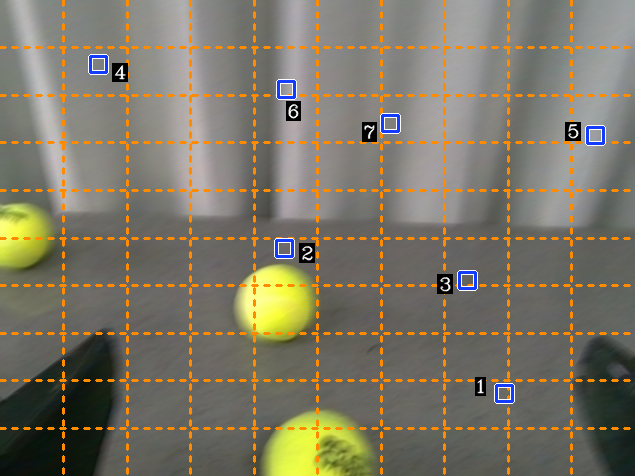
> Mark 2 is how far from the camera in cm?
64.8 cm.
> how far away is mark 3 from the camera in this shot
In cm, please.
60.6 cm.
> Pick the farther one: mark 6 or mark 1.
Mark 6.
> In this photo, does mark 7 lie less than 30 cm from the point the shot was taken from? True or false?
False.
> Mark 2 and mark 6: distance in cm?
18.1 cm.
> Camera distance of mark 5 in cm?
63.7 cm.
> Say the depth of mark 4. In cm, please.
61.3 cm.
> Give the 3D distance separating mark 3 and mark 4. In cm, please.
47.6 cm.
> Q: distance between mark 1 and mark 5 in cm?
33.8 cm.
